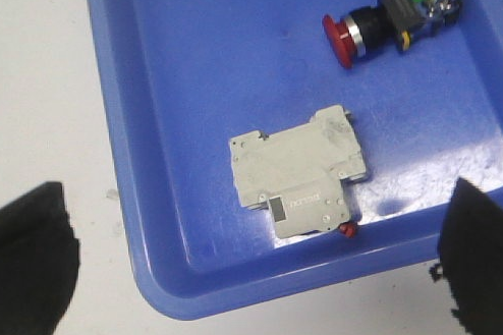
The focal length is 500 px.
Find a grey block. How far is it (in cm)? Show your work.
Location: (299, 174)
Edges: (239, 199), (364, 159)
Apparent size = √((364 − 239)² + (199 − 159)²) = 131 px
Physical size ≈ 7.6 cm
Distance from the camera = focal length × physical size ÷ apparent size = 500 × 7.6 ÷ 131 = 29.0 cm
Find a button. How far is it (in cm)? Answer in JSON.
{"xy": [391, 19], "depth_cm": 29.7}
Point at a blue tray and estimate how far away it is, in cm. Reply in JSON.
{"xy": [193, 71], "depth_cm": 35.9}
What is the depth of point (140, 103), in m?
0.353
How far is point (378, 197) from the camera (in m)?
0.306
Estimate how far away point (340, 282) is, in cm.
27.9
